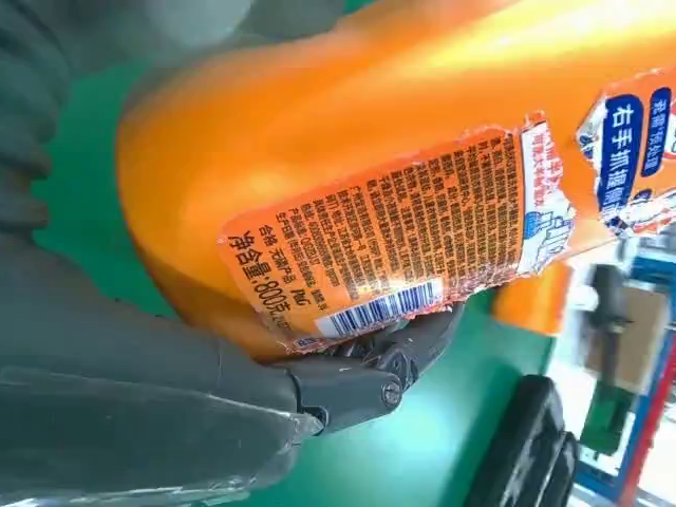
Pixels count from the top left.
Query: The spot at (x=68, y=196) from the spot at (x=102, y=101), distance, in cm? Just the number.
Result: 3.9
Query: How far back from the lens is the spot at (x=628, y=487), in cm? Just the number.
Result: 197.1
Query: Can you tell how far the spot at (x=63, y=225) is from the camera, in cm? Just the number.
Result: 18.1
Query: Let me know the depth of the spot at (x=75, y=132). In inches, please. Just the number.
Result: 7.0
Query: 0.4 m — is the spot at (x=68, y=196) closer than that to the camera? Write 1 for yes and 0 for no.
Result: 1
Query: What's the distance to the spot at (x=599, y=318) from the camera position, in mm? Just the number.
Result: 841
